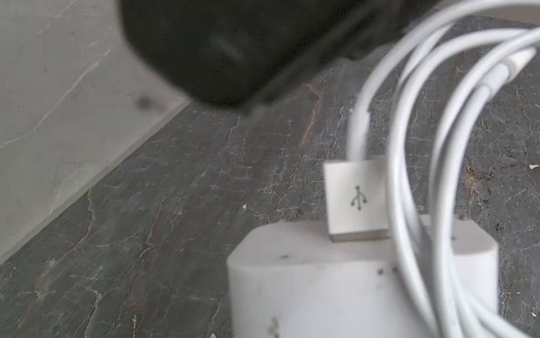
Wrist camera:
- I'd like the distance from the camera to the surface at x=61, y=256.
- 15.4 in.
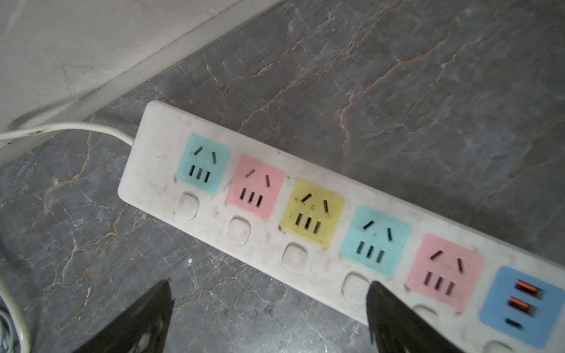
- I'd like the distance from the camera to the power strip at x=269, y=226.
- 5.5 in.
